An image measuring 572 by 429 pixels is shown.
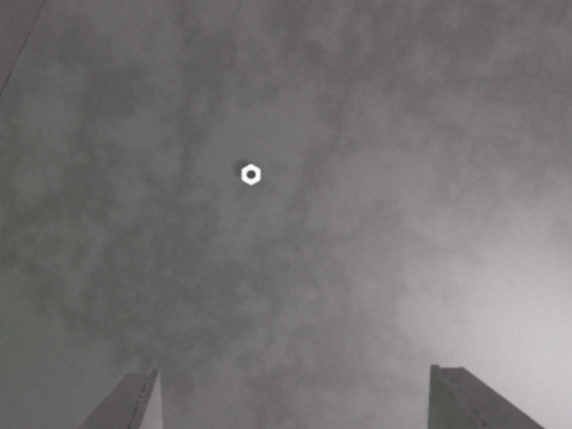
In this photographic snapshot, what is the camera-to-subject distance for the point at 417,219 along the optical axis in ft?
1.32

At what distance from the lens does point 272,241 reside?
39.5 cm

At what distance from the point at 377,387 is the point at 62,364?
10.21 inches

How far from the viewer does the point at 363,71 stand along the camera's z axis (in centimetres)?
37.9

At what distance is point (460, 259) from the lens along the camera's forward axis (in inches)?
16.13

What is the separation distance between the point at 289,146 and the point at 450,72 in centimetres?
13.4

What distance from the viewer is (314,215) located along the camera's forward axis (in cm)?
39.4

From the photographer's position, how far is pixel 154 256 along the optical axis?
38.9 centimetres

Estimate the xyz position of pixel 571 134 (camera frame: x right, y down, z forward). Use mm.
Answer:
(220, -62, 400)

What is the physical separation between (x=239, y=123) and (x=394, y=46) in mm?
130

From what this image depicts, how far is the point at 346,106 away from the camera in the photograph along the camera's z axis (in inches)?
15.04

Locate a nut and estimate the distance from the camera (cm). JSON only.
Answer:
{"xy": [257, 176], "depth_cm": 37.8}

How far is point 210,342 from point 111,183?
15.0 cm

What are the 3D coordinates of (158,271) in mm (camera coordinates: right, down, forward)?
(-102, 45, 391)

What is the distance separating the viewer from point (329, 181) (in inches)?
15.37
